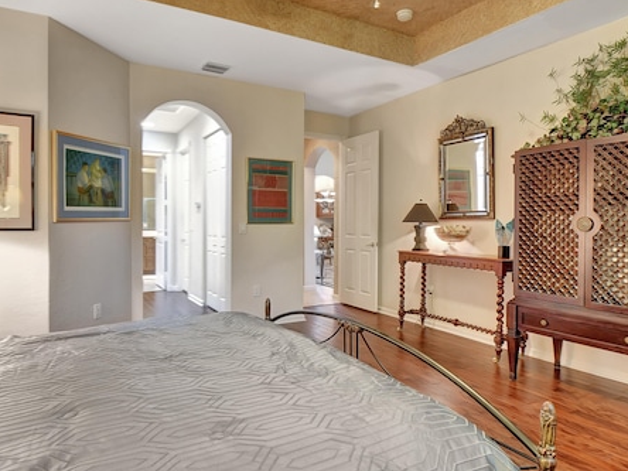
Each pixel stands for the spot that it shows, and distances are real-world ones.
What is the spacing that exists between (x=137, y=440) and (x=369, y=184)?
4.73 meters

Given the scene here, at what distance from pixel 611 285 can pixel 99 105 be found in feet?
13.3

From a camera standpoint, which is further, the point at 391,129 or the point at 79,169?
the point at 391,129

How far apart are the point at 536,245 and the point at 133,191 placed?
11.4 ft

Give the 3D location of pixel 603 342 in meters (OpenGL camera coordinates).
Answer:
(1.79, -0.66, -2.68)

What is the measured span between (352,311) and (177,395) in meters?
4.42

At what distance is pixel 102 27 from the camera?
3.19m

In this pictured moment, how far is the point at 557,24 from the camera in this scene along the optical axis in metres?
3.12

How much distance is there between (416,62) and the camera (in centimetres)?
399

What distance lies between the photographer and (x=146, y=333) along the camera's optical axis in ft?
6.37

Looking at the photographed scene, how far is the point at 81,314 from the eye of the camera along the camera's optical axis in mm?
3481

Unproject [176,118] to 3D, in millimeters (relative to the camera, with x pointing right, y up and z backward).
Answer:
(-2029, 1739, -6172)

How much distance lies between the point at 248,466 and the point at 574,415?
248cm

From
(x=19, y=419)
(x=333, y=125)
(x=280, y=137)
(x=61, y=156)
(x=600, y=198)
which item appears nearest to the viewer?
(x=19, y=419)

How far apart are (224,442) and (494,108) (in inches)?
153

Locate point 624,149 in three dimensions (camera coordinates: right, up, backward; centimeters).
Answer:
(191, 54, -260)

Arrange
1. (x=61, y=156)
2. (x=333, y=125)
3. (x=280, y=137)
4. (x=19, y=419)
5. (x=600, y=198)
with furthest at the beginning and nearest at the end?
1. (x=333, y=125)
2. (x=280, y=137)
3. (x=61, y=156)
4. (x=600, y=198)
5. (x=19, y=419)

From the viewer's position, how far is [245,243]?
4.62 meters

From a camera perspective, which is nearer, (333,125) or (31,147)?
(31,147)

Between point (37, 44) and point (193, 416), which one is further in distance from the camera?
point (37, 44)

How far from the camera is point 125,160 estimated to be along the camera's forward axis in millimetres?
3892

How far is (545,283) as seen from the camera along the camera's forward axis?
3033mm

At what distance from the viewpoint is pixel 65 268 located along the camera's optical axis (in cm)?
334
